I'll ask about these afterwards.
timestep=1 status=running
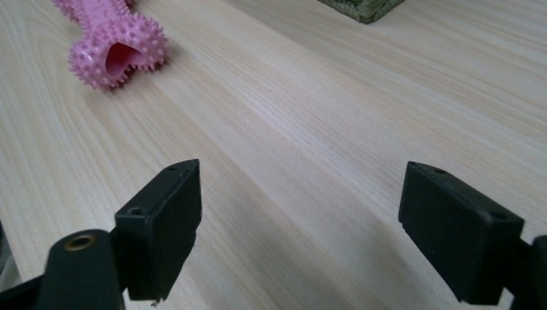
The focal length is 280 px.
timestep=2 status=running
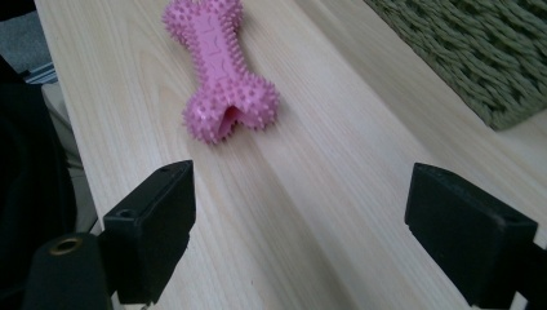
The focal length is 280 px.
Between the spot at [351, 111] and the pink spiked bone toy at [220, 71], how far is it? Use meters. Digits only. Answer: 0.086
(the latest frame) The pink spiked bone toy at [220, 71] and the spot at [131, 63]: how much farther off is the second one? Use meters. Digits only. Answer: 0.049
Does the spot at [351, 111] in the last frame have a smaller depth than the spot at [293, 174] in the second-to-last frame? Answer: no
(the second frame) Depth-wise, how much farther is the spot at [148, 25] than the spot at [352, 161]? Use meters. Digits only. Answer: 0.064
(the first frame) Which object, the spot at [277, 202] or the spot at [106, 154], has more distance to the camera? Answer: spot at [106, 154]
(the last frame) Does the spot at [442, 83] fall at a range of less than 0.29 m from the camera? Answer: yes
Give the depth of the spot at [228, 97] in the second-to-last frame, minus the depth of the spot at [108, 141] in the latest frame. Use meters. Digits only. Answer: -0.027
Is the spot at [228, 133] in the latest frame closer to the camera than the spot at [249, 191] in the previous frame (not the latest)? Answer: no
